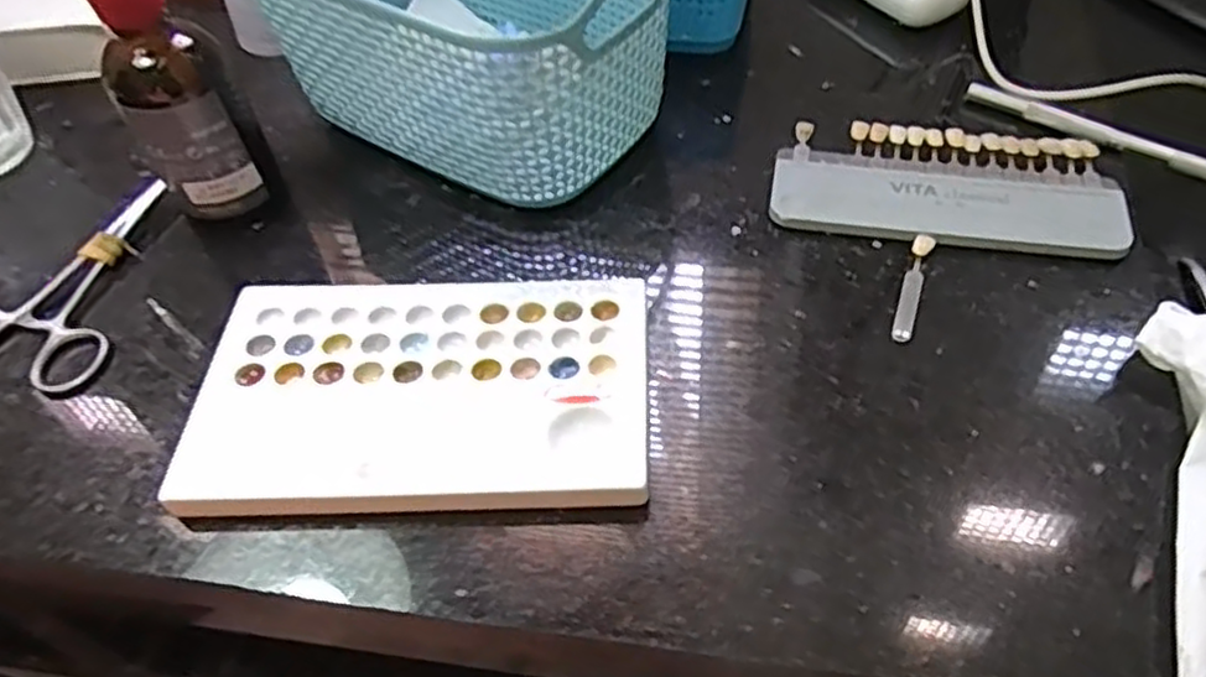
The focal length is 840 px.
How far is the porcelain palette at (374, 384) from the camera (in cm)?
29.5
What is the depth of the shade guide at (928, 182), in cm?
36.7
